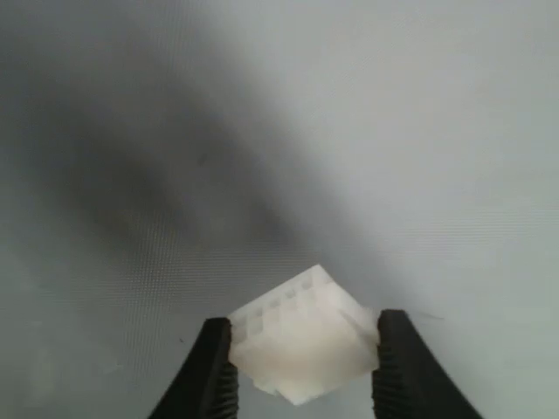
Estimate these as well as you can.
Q1. How far does the camera sit from the white terminal seen at x=301, y=340? Round it.
A1. 0.11 m

Q2. How far off is point x=511, y=307 from whoever took this picture? Round it.
A2. 0.17 m

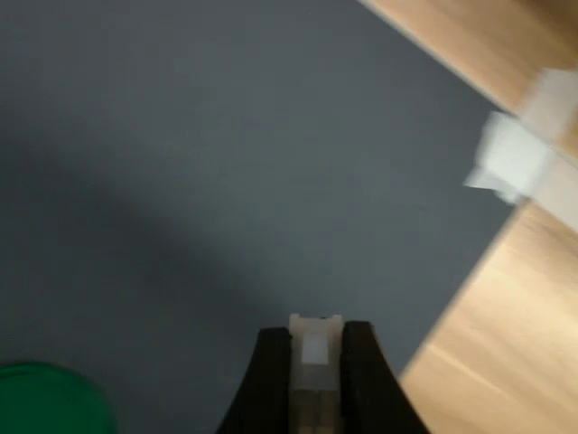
Q3. How far does the camera sit from point x=365, y=285? Round it.
A3. 0.31 m

Q4. How far off is point x=126, y=130 from whoever took this picture? Round it.
A4. 0.28 m

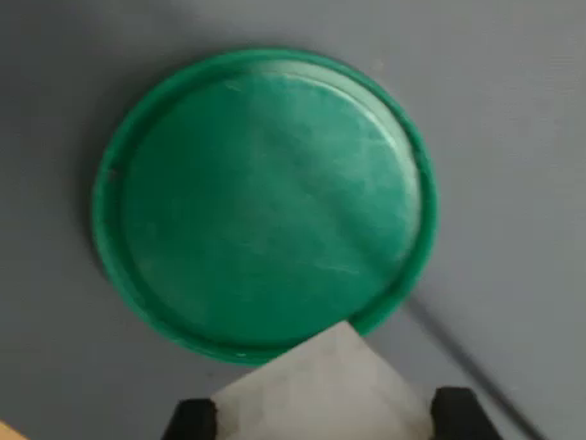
Q5. How far does the camera sit from the white terminal seen at x=321, y=426? Round it.
A5. 0.11 m

Q6. How far off is point x=394, y=258 from whoever took this picture? Round it.
A6. 0.21 m

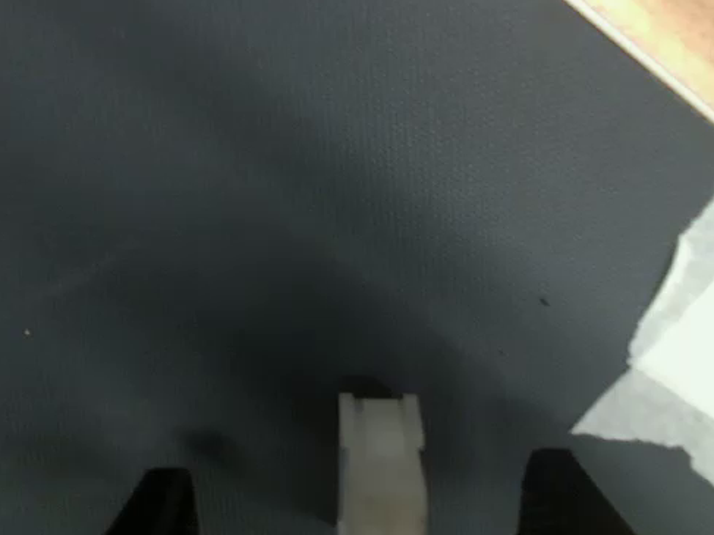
Q7. How far does the camera sit from the white terminal seen at x=383, y=524? Round it.
A7. 0.11 m

Q8. How far off is point x=255, y=87 from whoever took this picture? Round it.
A8. 0.12 m

